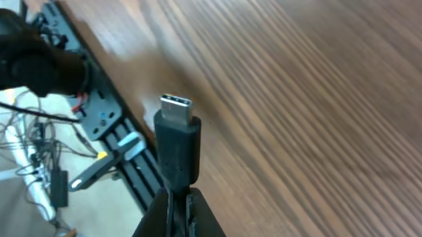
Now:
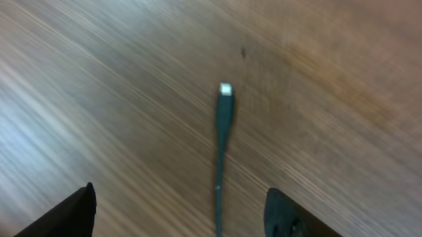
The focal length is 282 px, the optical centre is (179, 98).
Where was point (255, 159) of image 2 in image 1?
[385, 29]
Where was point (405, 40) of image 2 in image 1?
out of view
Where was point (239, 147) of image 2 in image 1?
[375, 19]
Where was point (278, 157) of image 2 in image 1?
[406, 29]
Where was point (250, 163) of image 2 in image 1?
[380, 31]
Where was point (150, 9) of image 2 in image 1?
out of view
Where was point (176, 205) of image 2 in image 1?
[314, 55]
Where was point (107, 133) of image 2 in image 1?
[273, 1]
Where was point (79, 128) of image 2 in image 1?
out of view
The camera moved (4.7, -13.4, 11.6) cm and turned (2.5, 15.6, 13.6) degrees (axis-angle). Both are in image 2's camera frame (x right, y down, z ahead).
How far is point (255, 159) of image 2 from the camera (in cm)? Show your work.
Same point in image 1: (385, 29)
Lens distortion: small
With the camera's turn undone = (385, 29) rotated by (-2.5, -15.6, -13.6) degrees = (267, 18)
Shift in y = 18 - 159 = -141 px
Pixels from centre = 18 - 98 = -80 px
Depth = (focal length · move down - pixels from centre · move ahead) / shift = (282 · (-13.4) - (-80) · 11.6) / (-141) = (-3778.8 - (-928)) / (-141) = -2850.8 / (-141) = 20.2 cm
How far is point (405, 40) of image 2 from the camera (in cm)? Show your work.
Same point in image 1: out of view, so can't triangulate
Depth by eye ≈ 18.5 cm
